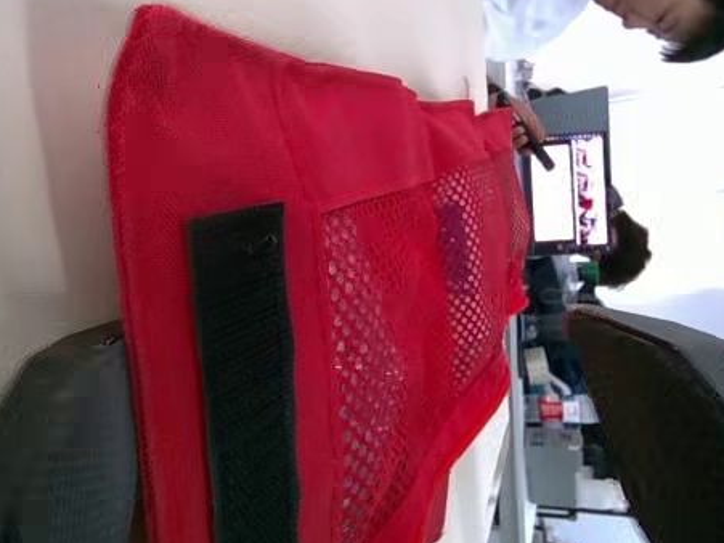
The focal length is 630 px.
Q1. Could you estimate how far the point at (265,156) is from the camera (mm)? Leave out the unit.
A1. 110

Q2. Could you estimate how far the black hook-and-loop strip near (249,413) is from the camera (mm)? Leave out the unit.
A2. 97

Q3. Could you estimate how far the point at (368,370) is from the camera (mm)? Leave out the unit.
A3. 145

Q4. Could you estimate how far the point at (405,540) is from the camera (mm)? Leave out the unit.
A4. 170

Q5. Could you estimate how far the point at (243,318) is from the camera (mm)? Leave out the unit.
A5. 95

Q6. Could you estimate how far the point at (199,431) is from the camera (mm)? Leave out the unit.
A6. 91

